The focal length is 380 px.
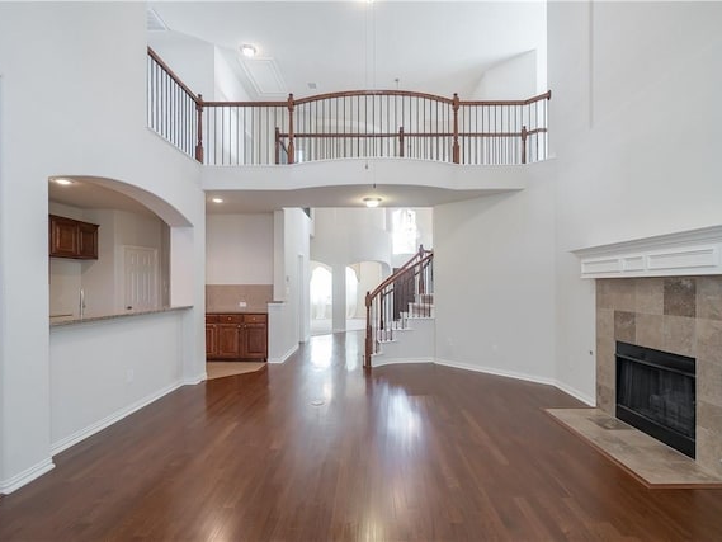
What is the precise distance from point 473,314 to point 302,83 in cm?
574

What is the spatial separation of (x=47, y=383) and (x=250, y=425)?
165 cm

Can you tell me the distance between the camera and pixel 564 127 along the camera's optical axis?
4.87m

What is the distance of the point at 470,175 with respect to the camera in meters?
5.55

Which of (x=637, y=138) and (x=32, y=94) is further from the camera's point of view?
(x=637, y=138)

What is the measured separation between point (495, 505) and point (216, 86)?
7132 millimetres

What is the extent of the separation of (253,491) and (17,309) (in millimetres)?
2035

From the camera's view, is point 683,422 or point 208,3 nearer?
point 683,422

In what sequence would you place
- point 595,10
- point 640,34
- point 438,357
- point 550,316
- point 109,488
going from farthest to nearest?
point 438,357 > point 550,316 > point 595,10 > point 640,34 > point 109,488

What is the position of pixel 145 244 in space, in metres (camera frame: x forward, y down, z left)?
(7.31, -0.50, 4.06)

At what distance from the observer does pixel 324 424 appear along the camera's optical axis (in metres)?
3.75

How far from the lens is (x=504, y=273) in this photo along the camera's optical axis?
5679 millimetres

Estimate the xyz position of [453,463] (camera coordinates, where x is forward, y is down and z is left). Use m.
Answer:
(2.90, 1.46, -0.70)

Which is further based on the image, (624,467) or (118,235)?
(118,235)

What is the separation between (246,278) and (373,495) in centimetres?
566

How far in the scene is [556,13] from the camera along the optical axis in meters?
5.03

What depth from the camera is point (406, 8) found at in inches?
226

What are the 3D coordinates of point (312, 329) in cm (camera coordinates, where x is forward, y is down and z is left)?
(1166, 177, 145)

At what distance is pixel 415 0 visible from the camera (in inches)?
221

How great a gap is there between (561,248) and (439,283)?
2.08 meters

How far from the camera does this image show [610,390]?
3.93 meters

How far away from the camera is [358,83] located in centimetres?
795

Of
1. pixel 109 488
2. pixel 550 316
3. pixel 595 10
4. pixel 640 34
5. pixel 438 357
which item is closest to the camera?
pixel 109 488
